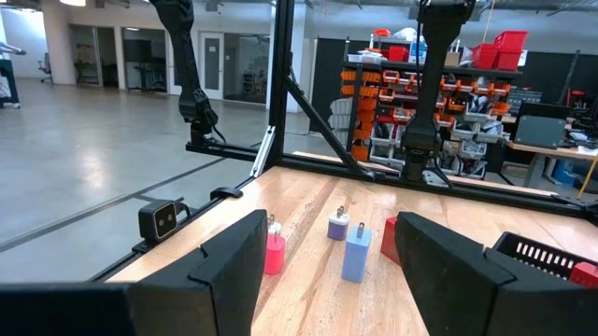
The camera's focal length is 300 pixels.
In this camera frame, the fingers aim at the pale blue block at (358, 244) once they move down.
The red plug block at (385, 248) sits 37.5 cm from the gripper's fingertips.
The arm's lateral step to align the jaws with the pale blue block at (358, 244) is 6.1 cm right.
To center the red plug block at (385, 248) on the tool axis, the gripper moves 11.7 cm right and 21.4 cm down.
